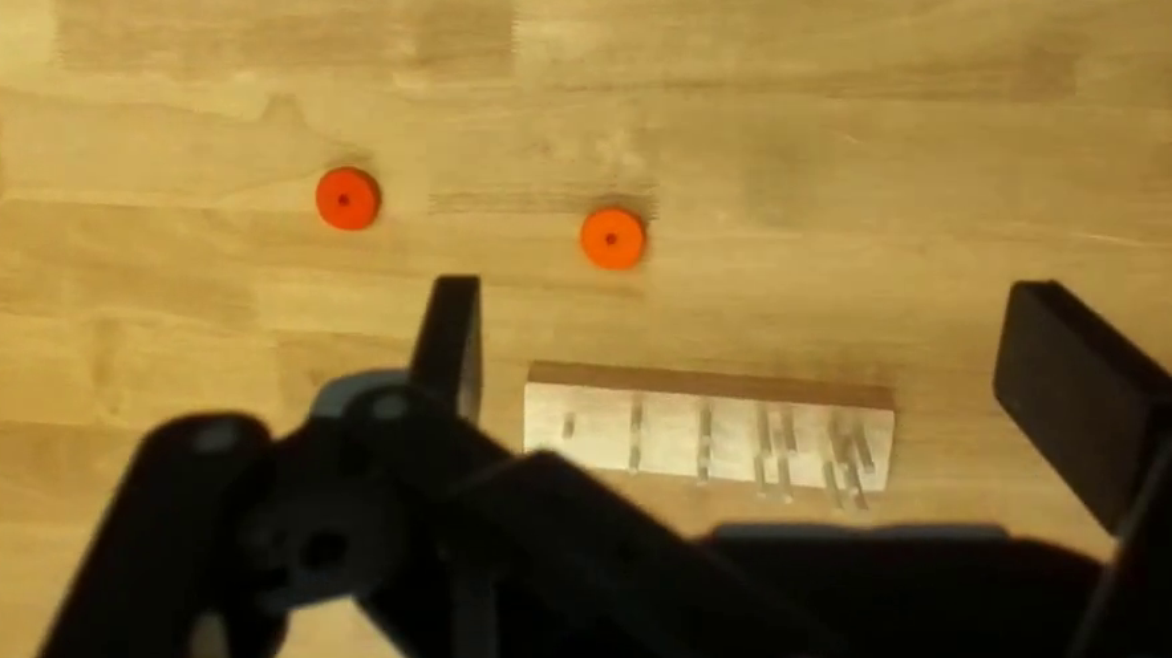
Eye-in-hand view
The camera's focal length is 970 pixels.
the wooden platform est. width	67 millimeters
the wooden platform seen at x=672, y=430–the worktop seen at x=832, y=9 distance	259 millimeters
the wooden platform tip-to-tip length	216 millimeters
